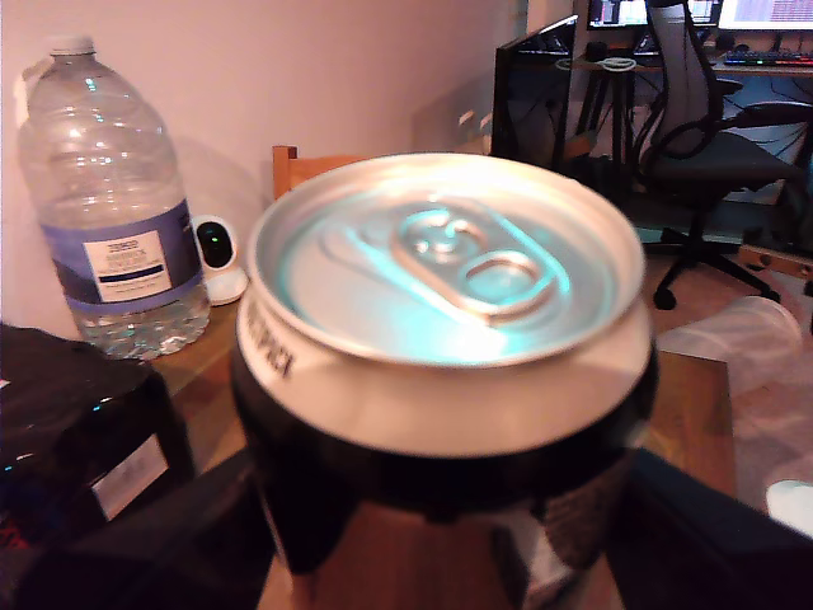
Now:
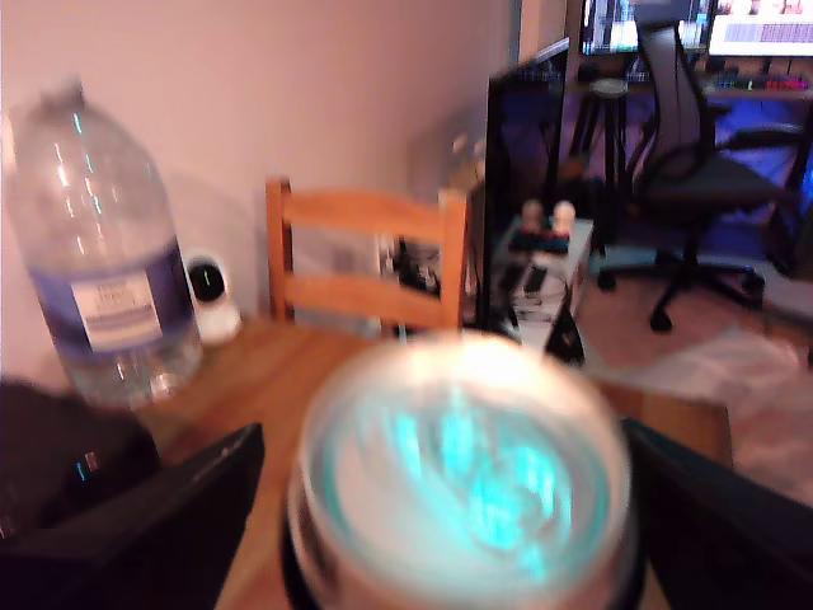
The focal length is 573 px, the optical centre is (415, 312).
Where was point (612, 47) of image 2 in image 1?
[621, 24]
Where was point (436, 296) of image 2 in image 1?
hidden
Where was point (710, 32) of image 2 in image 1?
[721, 7]
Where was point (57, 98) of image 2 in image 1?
[70, 56]
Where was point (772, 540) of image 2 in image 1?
on the gripper
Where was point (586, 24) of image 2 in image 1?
[594, 2]
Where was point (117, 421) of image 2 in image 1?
[131, 366]
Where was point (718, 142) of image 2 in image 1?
[726, 119]
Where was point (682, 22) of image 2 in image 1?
out of view
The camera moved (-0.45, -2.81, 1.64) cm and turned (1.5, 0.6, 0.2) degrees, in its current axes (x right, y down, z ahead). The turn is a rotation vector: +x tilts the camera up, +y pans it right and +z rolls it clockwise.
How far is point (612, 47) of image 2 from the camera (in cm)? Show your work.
Same point in image 1: (621, 24)
Lens distortion: small
Corrected for the turn = (621, 24) rotated by (-1.5, -0.6, -0.2) degrees = (611, 43)
Shift in y = 43 - 47 = -4 px, too small to triangulate
Depth ≈ 267.1 cm
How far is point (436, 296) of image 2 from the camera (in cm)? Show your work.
Same point in image 1: hidden, so can't triangulate
Depth ≈ 83.2 cm
